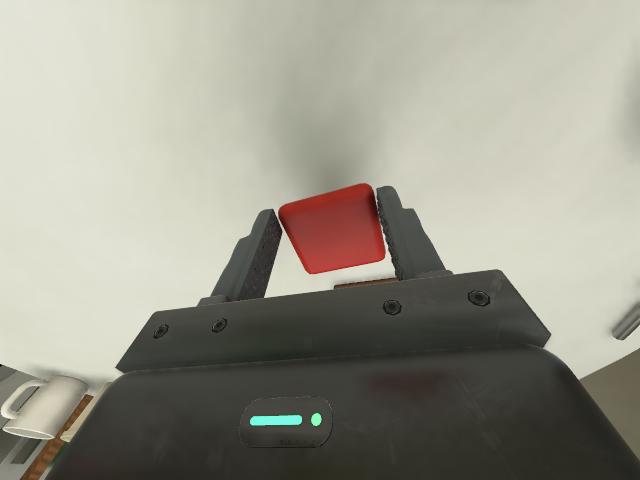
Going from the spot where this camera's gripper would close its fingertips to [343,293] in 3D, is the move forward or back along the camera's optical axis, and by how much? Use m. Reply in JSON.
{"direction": "back", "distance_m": 0.085}

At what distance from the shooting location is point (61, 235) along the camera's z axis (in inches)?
10.35

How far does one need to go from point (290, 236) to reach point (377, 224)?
0.196 feet

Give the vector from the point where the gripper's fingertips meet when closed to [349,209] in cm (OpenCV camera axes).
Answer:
(1.5, 0.0, -0.8)

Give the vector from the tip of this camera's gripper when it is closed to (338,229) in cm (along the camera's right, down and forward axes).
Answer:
(0.8, 1.2, 0.2)

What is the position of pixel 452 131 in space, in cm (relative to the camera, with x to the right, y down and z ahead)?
(10.2, -8.3, 17.9)

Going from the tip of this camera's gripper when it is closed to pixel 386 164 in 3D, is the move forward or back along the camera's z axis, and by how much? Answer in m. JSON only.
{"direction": "forward", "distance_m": 0.043}

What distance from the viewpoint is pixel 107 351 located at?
0.439m

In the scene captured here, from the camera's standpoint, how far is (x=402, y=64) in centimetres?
15.5

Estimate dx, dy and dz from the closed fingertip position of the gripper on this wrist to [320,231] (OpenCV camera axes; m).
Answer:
(-0.004, 0.013, 0.004)

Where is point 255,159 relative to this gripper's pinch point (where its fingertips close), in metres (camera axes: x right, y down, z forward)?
(-0.059, -0.050, 0.046)

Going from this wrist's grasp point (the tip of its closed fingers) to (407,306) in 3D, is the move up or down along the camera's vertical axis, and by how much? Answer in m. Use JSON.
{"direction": "down", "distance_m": 0.036}

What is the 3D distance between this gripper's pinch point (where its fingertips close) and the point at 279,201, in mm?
84

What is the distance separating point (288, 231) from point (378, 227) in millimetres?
61

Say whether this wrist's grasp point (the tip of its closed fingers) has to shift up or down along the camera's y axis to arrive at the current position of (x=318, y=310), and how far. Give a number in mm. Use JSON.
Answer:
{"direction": "down", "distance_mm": 39}

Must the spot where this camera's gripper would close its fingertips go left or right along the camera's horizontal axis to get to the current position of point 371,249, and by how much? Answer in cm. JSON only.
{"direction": "right", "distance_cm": 3.3}

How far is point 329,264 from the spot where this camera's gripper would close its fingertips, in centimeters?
4.4

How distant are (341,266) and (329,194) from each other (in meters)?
0.058

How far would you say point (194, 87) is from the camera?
0.169 m

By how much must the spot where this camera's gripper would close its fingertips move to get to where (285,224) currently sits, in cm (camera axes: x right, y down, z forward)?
(-2.7, 0.9, 0.2)
